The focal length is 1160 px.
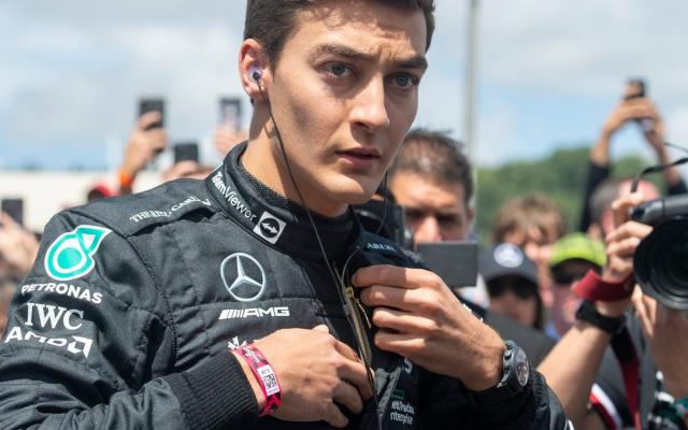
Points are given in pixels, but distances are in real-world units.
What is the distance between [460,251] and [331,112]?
45.4 inches

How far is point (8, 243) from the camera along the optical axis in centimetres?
661

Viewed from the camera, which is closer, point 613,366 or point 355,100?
point 355,100

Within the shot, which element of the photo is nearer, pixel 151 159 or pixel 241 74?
pixel 241 74

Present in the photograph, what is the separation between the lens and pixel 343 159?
212 cm

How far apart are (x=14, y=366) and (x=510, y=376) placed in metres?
0.94

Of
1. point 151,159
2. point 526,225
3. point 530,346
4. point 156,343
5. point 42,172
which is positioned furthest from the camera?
point 42,172

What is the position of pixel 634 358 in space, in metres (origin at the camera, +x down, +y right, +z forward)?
(0.41, 0.82, 3.28)

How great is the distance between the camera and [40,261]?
6.57 feet

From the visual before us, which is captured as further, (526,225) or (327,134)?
(526,225)

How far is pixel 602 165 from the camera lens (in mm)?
6373

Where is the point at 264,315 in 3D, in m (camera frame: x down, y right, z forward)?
(0.18, -0.14, 2.08)

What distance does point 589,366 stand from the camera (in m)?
3.11

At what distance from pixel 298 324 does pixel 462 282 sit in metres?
1.11

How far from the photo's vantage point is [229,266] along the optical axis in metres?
2.09

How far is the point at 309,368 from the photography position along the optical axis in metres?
1.95

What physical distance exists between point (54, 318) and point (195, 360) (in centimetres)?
25

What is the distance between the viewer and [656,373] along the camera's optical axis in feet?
10.6

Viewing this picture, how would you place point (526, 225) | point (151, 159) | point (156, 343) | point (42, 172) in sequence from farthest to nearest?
point (42, 172) > point (526, 225) > point (151, 159) > point (156, 343)

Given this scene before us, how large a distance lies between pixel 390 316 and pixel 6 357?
26.2 inches

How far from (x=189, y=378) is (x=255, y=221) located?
1.28 feet

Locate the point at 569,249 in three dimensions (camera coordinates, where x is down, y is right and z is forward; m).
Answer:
(0.17, 1.09, 5.62)

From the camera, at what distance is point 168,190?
2.23m
